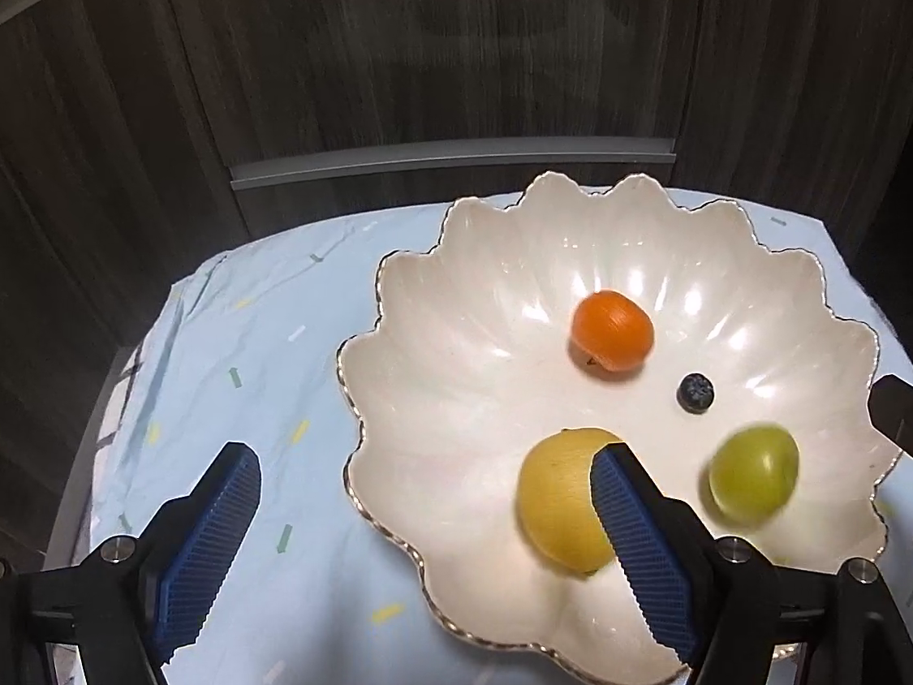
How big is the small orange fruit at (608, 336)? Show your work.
Actual size ≈ 4.0 cm
Edges: (590, 365), (632, 301)
Size in the image = √((632 - 590)² + (365 - 301)²) = 77 px
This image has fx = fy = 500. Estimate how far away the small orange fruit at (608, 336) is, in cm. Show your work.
Distance from the camera = focal length · actual size / size in the image = 500 · 4.0 / 77 = 26.0 cm
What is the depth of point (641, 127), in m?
0.538
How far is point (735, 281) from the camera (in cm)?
26.4
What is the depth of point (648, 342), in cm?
24.1
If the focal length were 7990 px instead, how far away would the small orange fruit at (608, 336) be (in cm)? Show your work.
Distance from the camera = focal length · actual size / size in the image = 7990 · 4.0 / 77 = 415.1 cm
